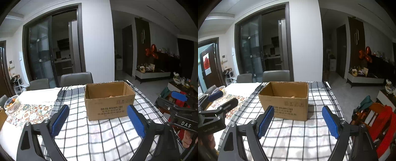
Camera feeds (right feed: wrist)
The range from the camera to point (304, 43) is 126 centimetres.
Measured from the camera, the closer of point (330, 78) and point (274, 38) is point (330, 78).
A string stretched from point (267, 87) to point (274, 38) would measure 369 centimetres.
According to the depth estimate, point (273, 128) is 33 centimetres from the camera.
